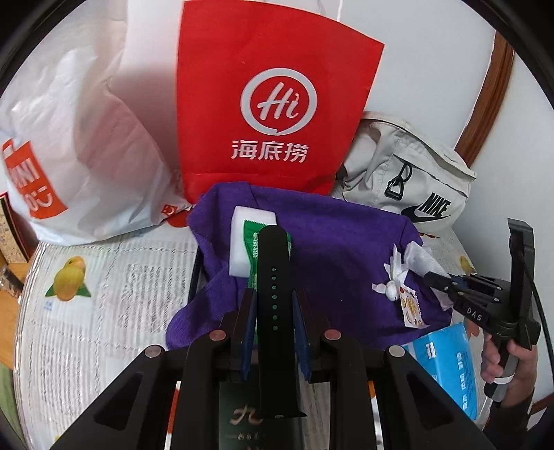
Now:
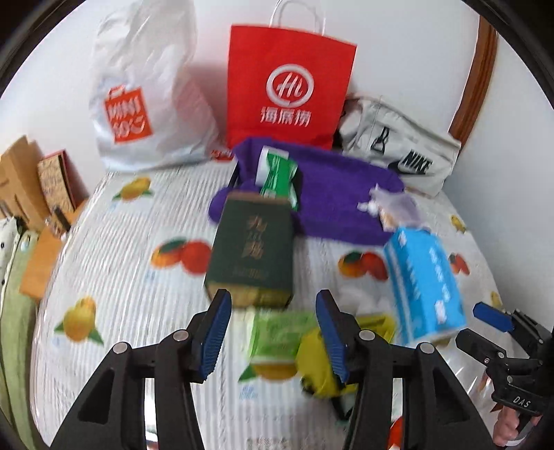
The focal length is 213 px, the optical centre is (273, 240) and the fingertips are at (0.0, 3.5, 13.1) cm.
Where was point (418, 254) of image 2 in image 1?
[447, 364]
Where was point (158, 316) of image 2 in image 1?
out of view
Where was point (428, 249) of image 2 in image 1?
[456, 353]
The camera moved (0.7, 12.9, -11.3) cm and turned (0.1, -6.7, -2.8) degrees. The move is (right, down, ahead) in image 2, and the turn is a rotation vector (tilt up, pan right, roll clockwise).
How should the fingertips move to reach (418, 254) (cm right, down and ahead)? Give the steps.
Same point in image 1: (447, 364)
Lens distortion: too large to triangulate
Estimated depth ~ 22.9 cm
Right of the camera ~ 18.8 cm
Down from the camera ~ 1.8 cm
Offset = (right, down, depth) - fingertips = (18.8, 1.8, 22.9) - (0.0, 3.5, 13.1) = (18.8, -1.7, 9.8) cm
Is that point where the fingertips would close? no
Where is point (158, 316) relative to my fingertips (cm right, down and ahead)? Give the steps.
Same point in image 1: out of view, so can't triangulate
Estimated depth ~ 19.8 cm
Right of the camera ~ -12.7 cm
Down from the camera ~ 8.4 cm
Offset = (right, down, depth) - fingertips = (-12.7, 8.4, 19.8) - (0.0, 3.5, 13.1) = (-12.7, 4.9, 6.7) cm
Is that point where the fingertips would close? no
